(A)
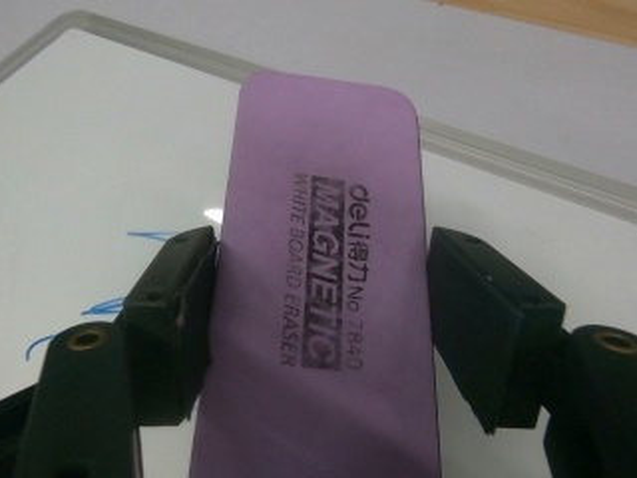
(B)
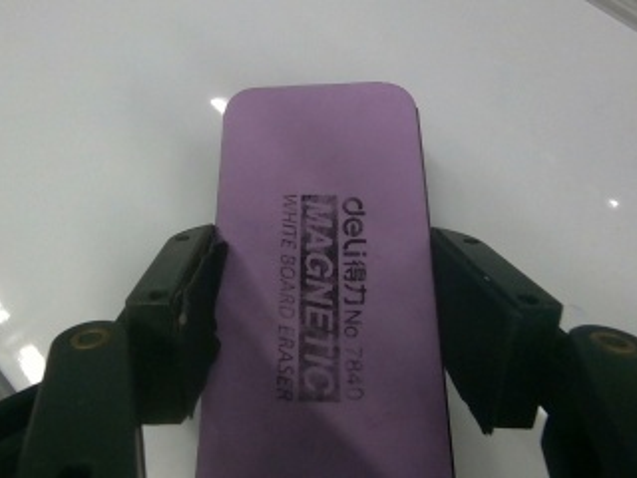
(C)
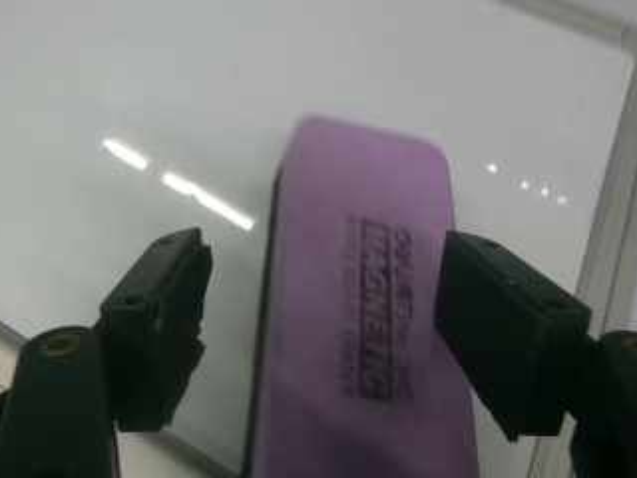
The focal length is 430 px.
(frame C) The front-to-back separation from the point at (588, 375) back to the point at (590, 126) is 123 mm.
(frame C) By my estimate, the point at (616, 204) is 176 mm from the camera.
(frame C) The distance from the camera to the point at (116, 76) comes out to 169 mm.
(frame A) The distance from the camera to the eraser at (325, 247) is 94 mm.
